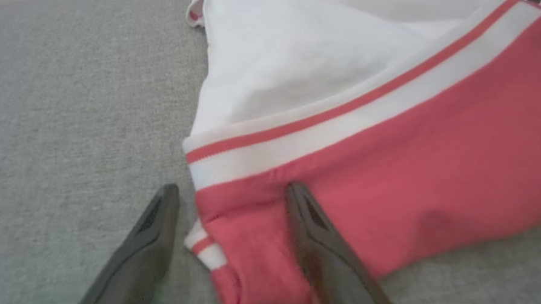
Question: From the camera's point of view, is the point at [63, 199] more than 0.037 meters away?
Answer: Yes.

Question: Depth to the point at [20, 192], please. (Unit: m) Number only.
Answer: 0.093

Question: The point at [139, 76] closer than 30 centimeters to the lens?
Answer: Yes.

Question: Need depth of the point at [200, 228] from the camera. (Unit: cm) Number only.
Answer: 8.8

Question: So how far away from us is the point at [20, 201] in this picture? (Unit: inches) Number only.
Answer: 3.6

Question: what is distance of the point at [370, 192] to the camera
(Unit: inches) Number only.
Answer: 3.8

